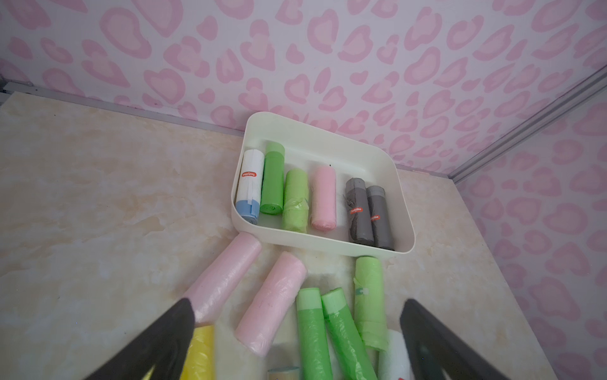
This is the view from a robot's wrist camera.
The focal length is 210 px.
Of the shallow cream-white plastic storage box at (315,147) and the pale green roll at (370,301), which would the gripper's fingertips have to travel a shorter distance to reach? Answer: the pale green roll
Is the shallow cream-white plastic storage box at (315,147) supposed to come closer to the camera or go farther from the camera to get to the pink roll at (275,297)? Answer: closer
Along the horizontal axis, is the pink roll at (275,297) left of the end effector? Answer: yes
